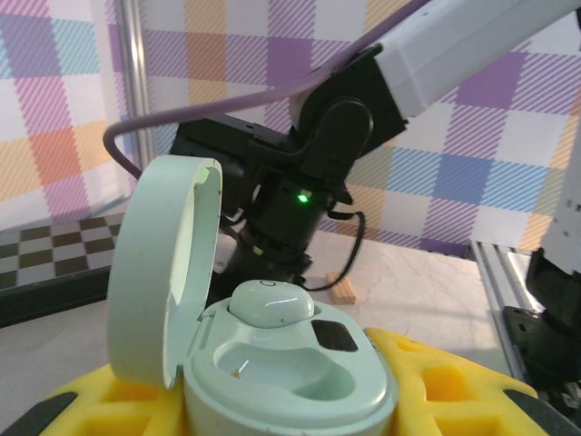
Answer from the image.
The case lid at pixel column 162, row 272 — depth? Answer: 5.2 cm
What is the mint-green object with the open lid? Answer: It looks like a charging case for wireless earbuds.
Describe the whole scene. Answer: Yellow gripper fingers are at the bottom of the view, around an open mint-green case with one earbud-like piece in it. Behind it, a black and white robot arm with a green light reaches over a pale surface. The backdrop is a colourful plaid pattern, with a dark checkered surface on the left.
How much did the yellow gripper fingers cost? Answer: Can't tell from the photo.
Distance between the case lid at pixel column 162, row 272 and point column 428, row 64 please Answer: 22.7 cm
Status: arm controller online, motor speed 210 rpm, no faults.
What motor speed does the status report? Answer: 210 rpm
